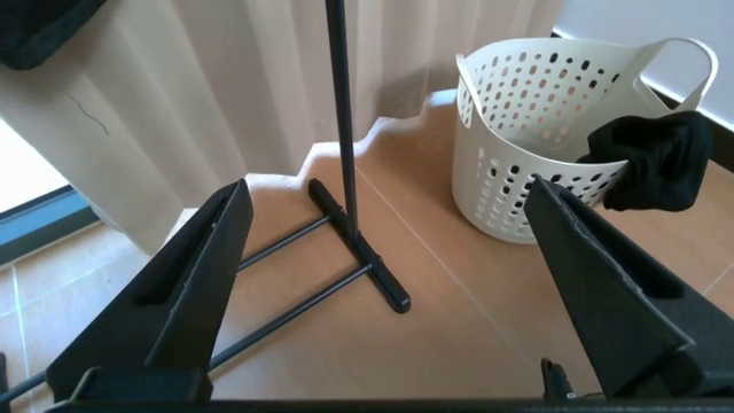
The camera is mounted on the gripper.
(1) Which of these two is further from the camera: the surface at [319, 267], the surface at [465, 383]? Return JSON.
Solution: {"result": "surface at [319, 267]"}
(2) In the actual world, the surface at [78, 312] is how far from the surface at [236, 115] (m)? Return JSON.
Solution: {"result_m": 0.570}
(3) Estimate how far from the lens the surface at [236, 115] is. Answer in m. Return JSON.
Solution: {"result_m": 0.843}
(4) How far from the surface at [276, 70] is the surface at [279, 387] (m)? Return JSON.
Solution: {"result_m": 0.633}
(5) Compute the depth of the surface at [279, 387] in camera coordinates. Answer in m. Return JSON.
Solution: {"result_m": 0.737}
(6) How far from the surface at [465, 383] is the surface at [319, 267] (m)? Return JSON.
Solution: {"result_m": 0.396}
